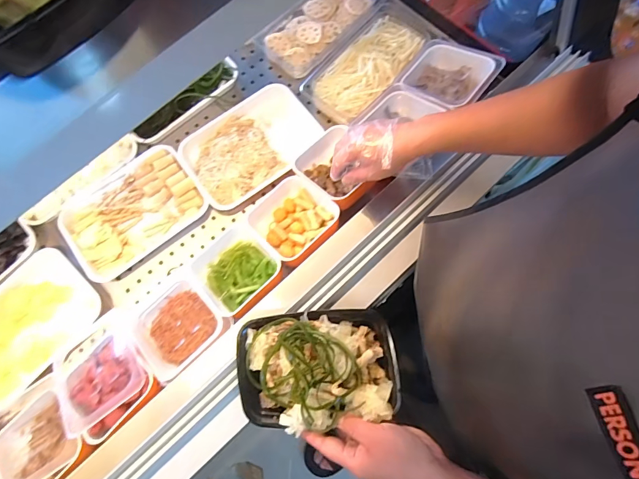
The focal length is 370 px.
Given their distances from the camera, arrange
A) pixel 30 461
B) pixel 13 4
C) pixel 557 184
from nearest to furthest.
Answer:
1. pixel 13 4
2. pixel 557 184
3. pixel 30 461

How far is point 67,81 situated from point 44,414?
27.84 inches

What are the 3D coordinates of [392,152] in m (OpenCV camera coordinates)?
(0.104, -0.127, 0.560)

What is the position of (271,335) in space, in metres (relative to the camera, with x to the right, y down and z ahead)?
(-0.069, 0.133, 0.506)

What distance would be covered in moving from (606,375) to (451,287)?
8.05 inches

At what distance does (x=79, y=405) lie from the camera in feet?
2.040

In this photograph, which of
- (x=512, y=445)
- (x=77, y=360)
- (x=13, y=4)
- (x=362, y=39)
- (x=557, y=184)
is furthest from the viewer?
(x=362, y=39)

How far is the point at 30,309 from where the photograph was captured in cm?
74.8

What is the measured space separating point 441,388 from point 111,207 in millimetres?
728

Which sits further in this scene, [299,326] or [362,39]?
[362,39]

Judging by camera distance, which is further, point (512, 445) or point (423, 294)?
point (423, 294)

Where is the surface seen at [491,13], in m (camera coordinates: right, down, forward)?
(0.692, -0.927, 1.607)

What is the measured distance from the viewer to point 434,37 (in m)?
0.920

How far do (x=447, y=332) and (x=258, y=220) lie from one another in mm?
457

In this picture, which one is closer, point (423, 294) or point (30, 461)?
point (423, 294)

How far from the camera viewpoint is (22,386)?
687mm

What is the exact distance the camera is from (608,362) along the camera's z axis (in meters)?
0.259

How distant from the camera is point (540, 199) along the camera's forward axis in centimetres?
34.5

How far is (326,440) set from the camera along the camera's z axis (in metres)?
0.458

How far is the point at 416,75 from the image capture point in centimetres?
89.1

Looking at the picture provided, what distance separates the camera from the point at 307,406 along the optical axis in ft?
1.536

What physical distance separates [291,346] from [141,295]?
43.8cm

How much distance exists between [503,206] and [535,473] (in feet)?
0.779
